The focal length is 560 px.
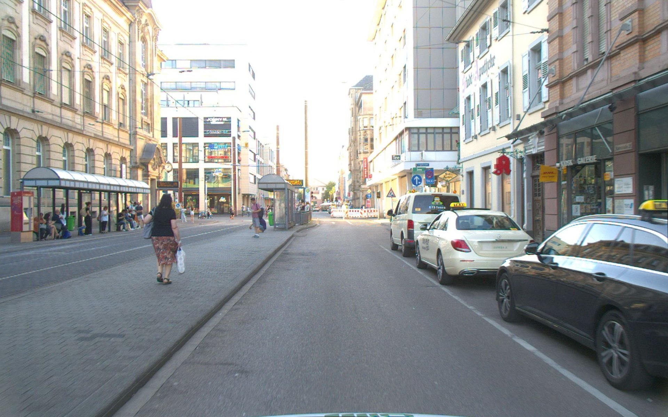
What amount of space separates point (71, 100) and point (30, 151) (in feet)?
22.2

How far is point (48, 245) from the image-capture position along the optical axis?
20924 millimetres

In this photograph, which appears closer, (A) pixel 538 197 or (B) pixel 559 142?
(B) pixel 559 142

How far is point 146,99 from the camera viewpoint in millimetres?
52846

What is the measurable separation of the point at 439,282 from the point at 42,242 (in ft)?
56.7

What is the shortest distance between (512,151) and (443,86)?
2606cm

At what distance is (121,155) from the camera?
46435mm

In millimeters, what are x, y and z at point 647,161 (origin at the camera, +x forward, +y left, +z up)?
(12775, -7005, 954)

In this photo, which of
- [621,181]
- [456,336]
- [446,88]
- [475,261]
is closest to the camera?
[456,336]

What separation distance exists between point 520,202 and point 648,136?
30.5ft

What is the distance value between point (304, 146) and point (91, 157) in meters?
26.7

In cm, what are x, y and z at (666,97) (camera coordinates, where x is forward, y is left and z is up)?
(1183, -688, 216)

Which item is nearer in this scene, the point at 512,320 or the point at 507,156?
the point at 512,320

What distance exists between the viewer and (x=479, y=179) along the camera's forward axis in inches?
1055

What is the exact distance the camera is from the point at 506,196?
2390cm

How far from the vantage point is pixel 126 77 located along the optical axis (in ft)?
156

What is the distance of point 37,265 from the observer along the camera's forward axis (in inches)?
568

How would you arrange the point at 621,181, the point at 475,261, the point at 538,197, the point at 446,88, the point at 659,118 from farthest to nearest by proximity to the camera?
the point at 446,88, the point at 538,197, the point at 621,181, the point at 659,118, the point at 475,261

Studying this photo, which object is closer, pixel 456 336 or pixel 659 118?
pixel 456 336

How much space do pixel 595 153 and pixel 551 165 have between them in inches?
85.4

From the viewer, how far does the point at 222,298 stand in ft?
28.4

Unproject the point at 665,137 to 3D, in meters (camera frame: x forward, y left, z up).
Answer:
(11.90, -6.90, 1.36)

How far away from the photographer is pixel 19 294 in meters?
9.76
